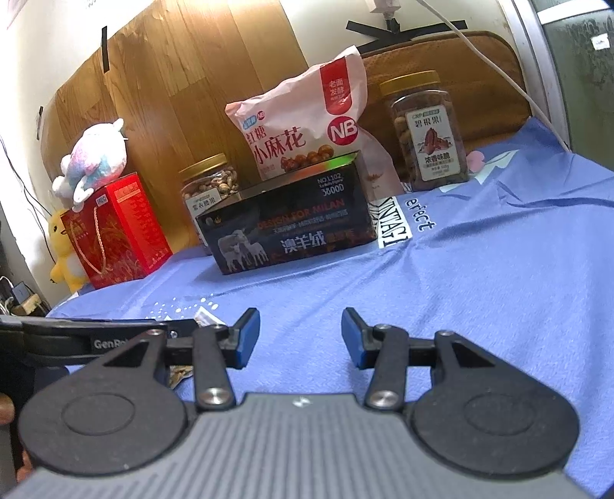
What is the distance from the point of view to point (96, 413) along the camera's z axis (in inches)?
1.62

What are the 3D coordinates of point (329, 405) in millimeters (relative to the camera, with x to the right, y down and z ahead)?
(6, 34, 54)

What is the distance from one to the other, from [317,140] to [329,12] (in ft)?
0.84

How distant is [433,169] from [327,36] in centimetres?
29.3

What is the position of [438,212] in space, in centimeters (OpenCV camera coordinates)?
(15.1, -3.8, 28.5)

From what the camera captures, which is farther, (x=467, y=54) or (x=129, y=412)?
(x=467, y=54)

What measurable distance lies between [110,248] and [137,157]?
0.21 m

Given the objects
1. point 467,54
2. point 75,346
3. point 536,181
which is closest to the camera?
point 75,346

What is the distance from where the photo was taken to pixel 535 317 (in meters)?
0.12

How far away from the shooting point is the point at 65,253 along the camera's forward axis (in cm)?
52.0

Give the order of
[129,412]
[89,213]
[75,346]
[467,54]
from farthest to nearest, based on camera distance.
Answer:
[89,213] → [467,54] → [75,346] → [129,412]

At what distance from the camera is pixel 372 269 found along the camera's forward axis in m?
0.23

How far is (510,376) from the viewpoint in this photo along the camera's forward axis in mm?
53

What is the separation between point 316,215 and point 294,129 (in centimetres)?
17.7

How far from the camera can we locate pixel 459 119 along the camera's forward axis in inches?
15.66

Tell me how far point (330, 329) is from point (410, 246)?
0.10m

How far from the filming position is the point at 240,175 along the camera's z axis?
1.691ft

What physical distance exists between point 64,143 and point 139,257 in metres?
0.44

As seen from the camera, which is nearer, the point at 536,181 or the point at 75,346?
the point at 75,346

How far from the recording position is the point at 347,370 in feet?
0.50

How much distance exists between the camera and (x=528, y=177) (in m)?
0.25

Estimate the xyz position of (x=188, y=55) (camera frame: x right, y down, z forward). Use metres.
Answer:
(-0.210, -0.362, 0.423)

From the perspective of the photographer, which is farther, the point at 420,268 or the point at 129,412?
the point at 420,268
